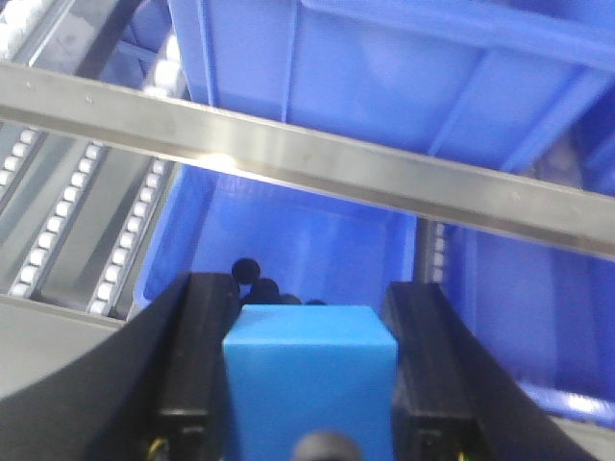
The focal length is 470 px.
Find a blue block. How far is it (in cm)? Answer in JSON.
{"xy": [310, 369], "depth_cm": 9.3}
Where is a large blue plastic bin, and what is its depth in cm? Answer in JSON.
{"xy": [464, 81], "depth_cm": 34.7}
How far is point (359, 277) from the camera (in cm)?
88.8
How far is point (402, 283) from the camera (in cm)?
11.2
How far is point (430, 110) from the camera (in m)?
0.382
